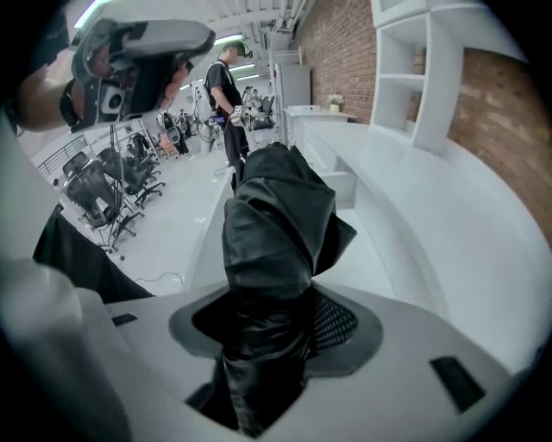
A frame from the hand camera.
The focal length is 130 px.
How long would a straight line from the point at (364, 213) to the point at (272, 252) be (inches)? Roughly is fine. approximately 11in
How much distance separates the camera from the black folded umbrella at (279, 221) (inches)? Roughly is fine. approximately 4in
What's farther from the viewpoint: the point at (277, 252) or the point at (363, 276)? the point at (363, 276)
More than 2in between the camera and the point at (272, 252)? yes
How much depth separates the point at (316, 249) from the point at (366, 250) (inches)? Roughly is fine. approximately 6in
Order the point at (272, 247) and the point at (364, 213) by distance to the camera: which is closest? the point at (272, 247)
